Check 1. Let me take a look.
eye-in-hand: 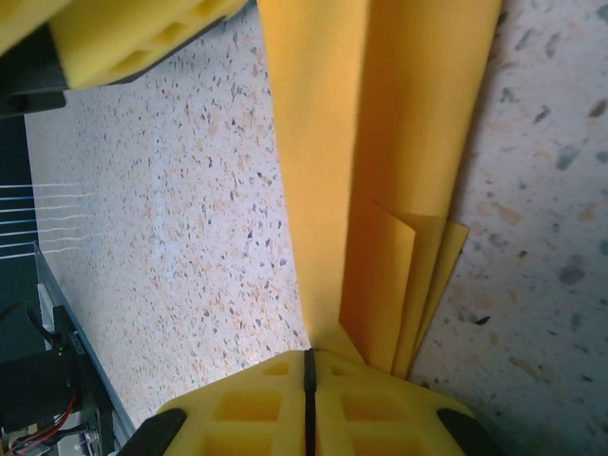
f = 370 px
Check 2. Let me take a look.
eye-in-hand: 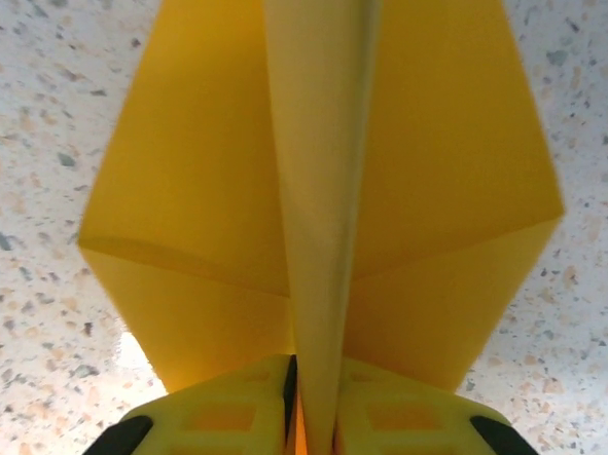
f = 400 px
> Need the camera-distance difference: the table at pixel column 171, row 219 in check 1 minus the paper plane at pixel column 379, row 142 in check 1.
about 3.6 inches
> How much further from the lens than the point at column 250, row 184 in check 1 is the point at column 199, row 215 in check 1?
about 1.1 inches
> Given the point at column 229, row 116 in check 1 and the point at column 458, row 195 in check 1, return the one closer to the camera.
the point at column 458, row 195 in check 1
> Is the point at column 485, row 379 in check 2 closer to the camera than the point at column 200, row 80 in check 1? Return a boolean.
true
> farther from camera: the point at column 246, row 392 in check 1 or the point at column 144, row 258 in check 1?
the point at column 144, row 258 in check 1
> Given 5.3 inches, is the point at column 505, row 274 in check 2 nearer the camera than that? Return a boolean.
true
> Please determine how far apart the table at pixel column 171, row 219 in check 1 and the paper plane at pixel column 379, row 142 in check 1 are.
about 4.6 inches
